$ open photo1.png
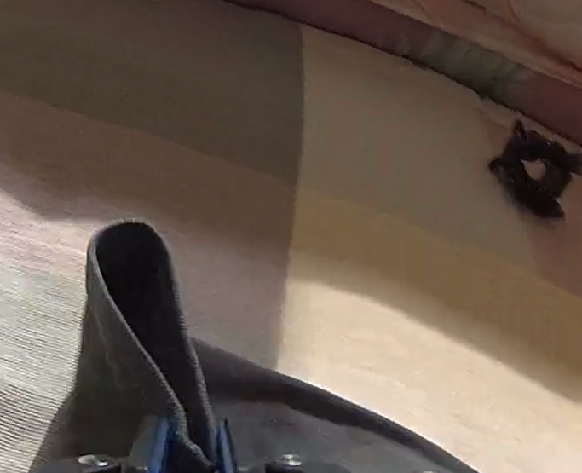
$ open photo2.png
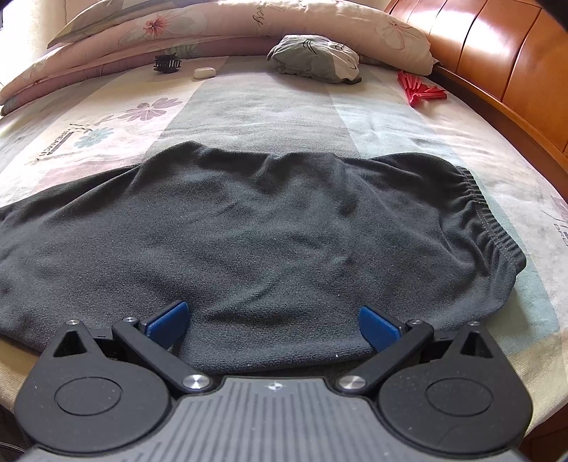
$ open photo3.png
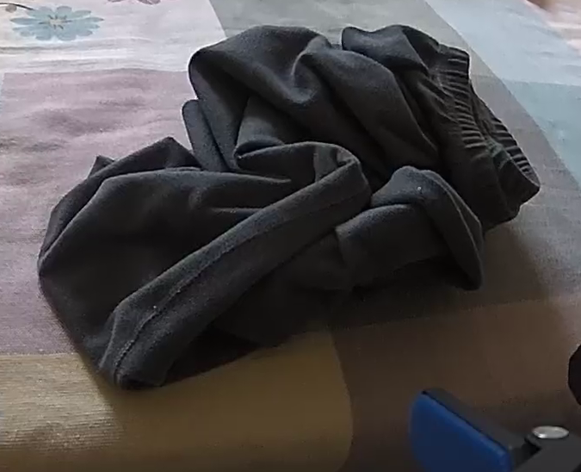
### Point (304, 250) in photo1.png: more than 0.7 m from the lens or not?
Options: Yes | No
No

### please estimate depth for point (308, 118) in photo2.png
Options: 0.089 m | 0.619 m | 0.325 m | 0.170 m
0.325 m

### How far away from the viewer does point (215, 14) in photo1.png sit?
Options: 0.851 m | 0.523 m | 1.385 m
0.523 m

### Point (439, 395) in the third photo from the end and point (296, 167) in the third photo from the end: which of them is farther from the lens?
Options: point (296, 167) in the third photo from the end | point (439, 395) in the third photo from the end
point (296, 167) in the third photo from the end

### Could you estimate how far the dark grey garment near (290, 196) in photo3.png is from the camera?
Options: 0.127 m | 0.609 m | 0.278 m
0.278 m

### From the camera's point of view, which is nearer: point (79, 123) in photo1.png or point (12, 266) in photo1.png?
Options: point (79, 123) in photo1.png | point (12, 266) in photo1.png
point (12, 266) in photo1.png

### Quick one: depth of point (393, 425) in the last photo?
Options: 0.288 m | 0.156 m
0.288 m

